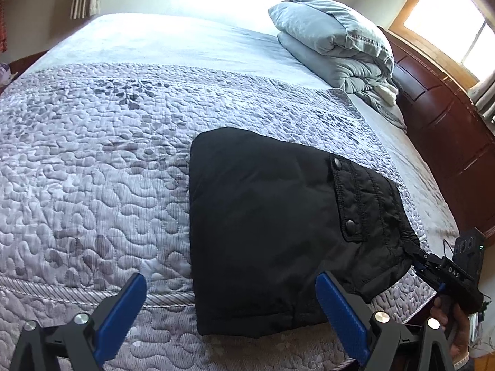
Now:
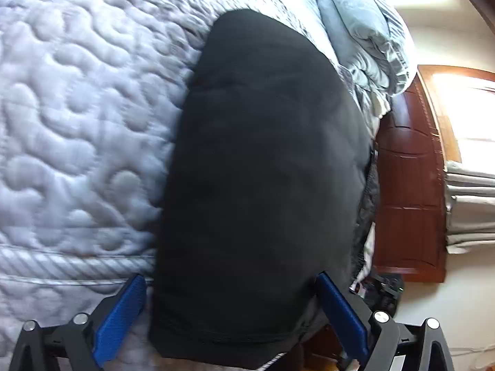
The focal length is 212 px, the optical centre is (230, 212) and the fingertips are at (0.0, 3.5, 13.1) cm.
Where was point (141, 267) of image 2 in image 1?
[193, 295]
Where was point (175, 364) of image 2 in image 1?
[225, 356]
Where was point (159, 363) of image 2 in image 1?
[212, 353]
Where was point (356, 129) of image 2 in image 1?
[293, 163]
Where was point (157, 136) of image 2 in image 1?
[183, 232]
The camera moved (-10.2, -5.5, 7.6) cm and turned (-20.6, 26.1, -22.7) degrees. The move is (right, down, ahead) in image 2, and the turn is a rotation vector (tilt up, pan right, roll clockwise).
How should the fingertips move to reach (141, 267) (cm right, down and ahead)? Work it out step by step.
Same point in image 1: (193, 295)
Lens distortion: small
With the camera's turn undone = (193, 295) rotated by (20.6, -26.1, 22.7) degrees = (63, 180)
Parallax in y = 180 - 267 = -87 px
Pixels from centre = 180 - 212 = -32 px
Depth = (focal length * move down - pixels from centre * move ahead) / parallax = (212 * (-5.5) - (-32) * 7.6) / (-87) = (-1166 - (-243.2)) / (-87) = -922.8 / (-87) = 10.6 cm
Right of the camera: about -4.9 cm
Down from the camera: about 3.0 cm
Offset = (right, down, depth) - fingertips = (-4.9, 3.0, 10.6) - (0.0, 3.5, 13.1) = (-4.9, -0.5, -2.5) cm
Would the fingertips close on that exact spot? maybe
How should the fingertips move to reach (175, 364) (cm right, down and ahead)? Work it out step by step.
Same point in image 1: (225, 356)
Lens distortion: noticeable, but triangulation still works here
With the camera's turn undone = (225, 356) rotated by (20.6, -26.1, 22.7) degrees = (87, 247)
Parallax in y = 247 - 364 = -117 px
Pixels from centre = 247 - 212 = 35 px
Depth = (focal length * move down - pixels from centre * move ahead) / parallax = (212 * (-5.5) - 35 * 7.6) / (-117) = (-1166 - 266) / (-117) = -1432 / (-117) = 12.2 cm
Right of the camera: about -4.1 cm
Down from the camera: about 11.1 cm
Offset = (right, down, depth) - fingertips = (-4.1, 11.1, 12.2) - (0.0, 3.5, 13.1) = (-4.1, 7.6, -0.9) cm
Would the fingertips close on that exact spot? no
